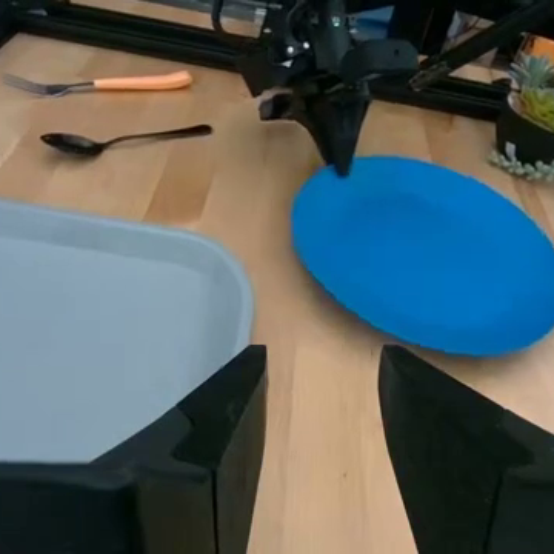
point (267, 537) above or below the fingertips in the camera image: Below
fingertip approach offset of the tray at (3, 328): 21.3 cm
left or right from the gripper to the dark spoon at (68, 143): Left
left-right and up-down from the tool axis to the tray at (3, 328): 19.9 cm to the left / 9.1 cm down
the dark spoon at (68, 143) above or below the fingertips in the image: Above
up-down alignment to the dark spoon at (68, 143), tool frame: 1.8 cm up
